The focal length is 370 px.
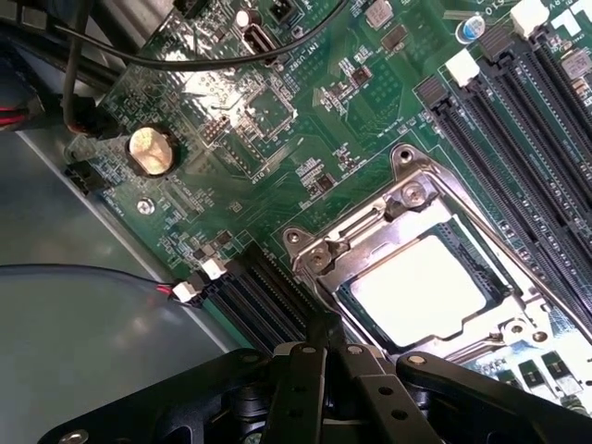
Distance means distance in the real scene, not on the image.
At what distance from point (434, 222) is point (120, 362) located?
0.13 meters

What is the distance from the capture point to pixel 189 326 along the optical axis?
17.5 centimetres

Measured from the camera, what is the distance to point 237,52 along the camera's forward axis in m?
0.14

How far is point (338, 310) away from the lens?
0.538ft

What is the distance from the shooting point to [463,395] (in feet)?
0.29

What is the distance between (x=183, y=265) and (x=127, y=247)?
28 mm

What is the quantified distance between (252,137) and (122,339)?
3.80 inches

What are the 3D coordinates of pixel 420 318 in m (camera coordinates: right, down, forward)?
(0.052, 0.039, 0.152)

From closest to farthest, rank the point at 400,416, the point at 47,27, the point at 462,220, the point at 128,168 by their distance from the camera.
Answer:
the point at 400,416
the point at 47,27
the point at 462,220
the point at 128,168

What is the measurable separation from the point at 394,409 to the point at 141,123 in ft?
0.47

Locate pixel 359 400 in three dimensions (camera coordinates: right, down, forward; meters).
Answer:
(0.015, 0.042, 0.086)

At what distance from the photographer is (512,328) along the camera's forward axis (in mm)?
147

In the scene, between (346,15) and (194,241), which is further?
(194,241)

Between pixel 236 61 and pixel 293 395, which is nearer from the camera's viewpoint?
pixel 293 395

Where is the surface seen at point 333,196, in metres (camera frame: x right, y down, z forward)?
(0.016, -0.012, 0.149)

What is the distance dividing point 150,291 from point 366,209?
0.345 ft

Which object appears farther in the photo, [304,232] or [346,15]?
[304,232]

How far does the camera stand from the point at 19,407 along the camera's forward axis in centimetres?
10.7

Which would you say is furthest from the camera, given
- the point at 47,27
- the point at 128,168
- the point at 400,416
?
the point at 128,168

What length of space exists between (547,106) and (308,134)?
8.1 centimetres

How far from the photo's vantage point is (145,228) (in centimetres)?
17.5

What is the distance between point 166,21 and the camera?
0.14 metres

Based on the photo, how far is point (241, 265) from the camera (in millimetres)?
148
